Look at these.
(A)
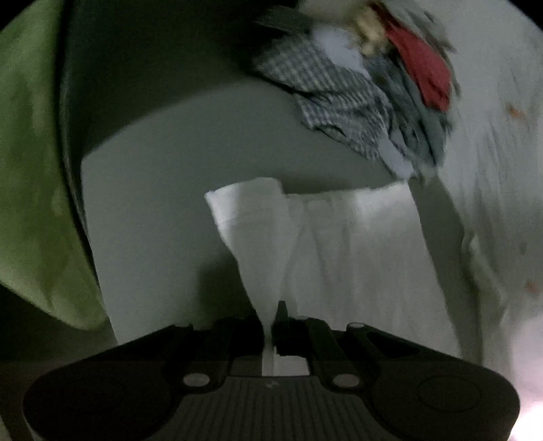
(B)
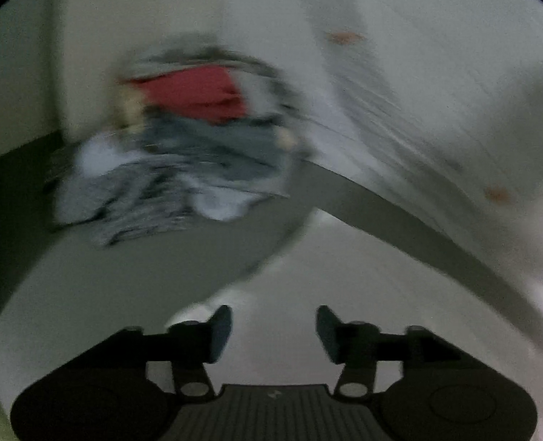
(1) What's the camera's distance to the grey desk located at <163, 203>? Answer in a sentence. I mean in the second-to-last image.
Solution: The distance between the lens and the grey desk located at <163, 203> is 0.170 meters.
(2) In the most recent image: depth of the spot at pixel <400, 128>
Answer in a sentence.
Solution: The range from the camera to the spot at pixel <400, 128> is 0.488 meters.
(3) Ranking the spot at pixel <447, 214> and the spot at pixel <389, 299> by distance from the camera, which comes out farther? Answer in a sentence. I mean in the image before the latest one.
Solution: Of the spot at pixel <447, 214> and the spot at pixel <389, 299>, the one farther from the camera is the spot at pixel <447, 214>.
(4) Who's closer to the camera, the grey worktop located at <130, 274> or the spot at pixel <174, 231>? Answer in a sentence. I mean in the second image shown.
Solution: Comparing how far the grey worktop located at <130, 274> and the spot at pixel <174, 231> are from the camera, the nearer is the grey worktop located at <130, 274>.
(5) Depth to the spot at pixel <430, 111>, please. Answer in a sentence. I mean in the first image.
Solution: Seen from the camera, the spot at pixel <430, 111> lies at a depth of 0.329 meters.
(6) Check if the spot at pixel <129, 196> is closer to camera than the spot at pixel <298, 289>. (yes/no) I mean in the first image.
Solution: Yes.
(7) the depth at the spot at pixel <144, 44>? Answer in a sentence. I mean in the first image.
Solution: The distance from the camera to the spot at pixel <144, 44> is 0.216 meters.
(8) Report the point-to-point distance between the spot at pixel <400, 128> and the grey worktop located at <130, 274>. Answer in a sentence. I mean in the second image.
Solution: A string stretched from the spot at pixel <400, 128> to the grey worktop located at <130, 274> would measure 0.548 meters.
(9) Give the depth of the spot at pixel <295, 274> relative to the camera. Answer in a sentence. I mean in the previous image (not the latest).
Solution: In camera coordinates, the spot at pixel <295, 274> has a depth of 0.191 meters.
